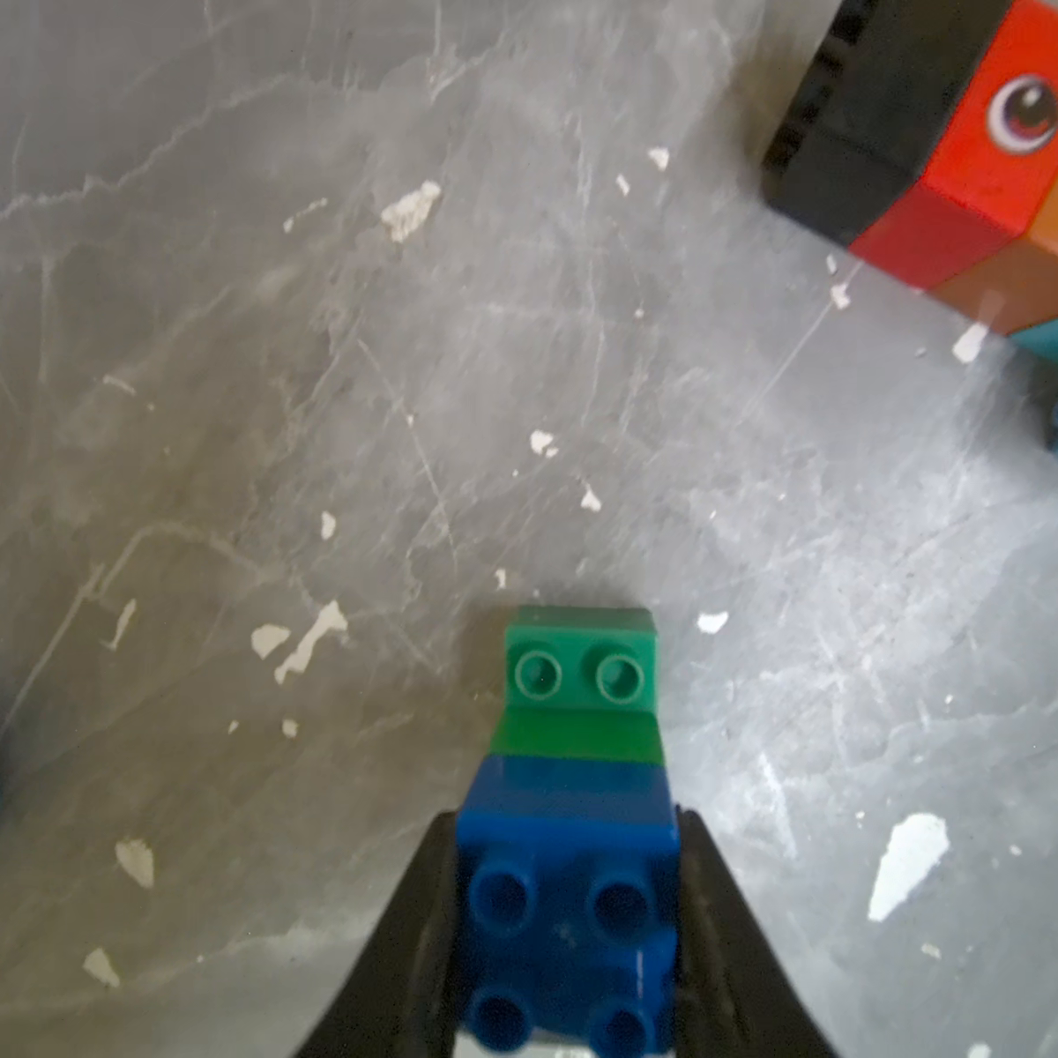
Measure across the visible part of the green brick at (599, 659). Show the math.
Physical span: about 2.9 cm
Edge pixels: (506, 658), (655, 661)
Apparent span = sqrt((655 - 506)^2 + (661 - 658)^2) = 149 px
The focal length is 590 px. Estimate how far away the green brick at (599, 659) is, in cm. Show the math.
Distance = focal length * physical span / apparent span = 590 * 2.9 / 149 = 11.5 cm
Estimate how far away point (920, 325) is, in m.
0.129
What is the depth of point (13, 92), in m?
0.144
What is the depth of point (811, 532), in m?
0.133
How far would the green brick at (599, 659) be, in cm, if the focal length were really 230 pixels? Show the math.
Distance = focal length * physical span / apparent span = 230 * 2.9 / 149 = 4.5 cm
